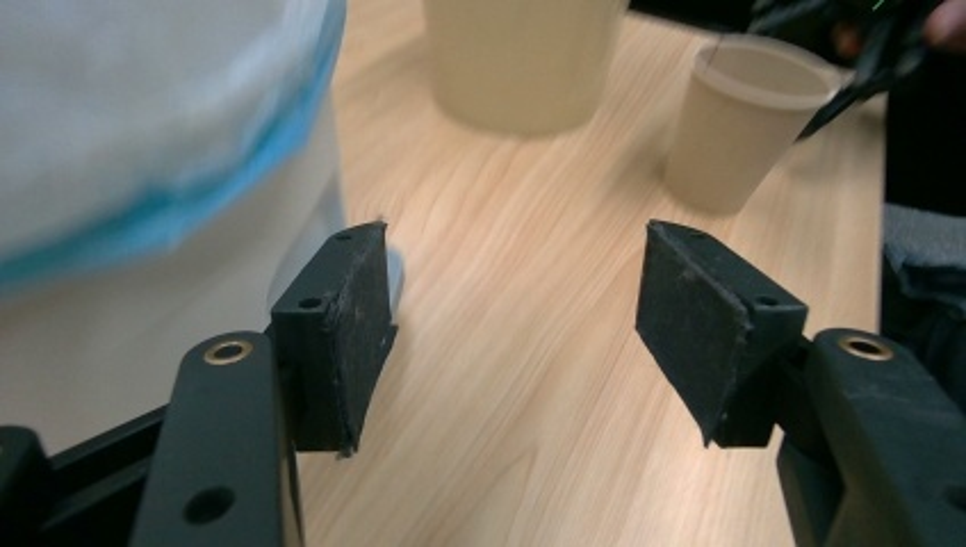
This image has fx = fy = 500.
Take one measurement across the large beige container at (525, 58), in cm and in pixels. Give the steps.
True span ≈ 12.6 cm
Opposite edges: (429, 68), (607, 68)
Span in pixels = 607 − 429 = 178 px
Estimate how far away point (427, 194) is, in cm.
30.7
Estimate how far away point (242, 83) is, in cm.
10.3
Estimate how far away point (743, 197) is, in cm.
30.3
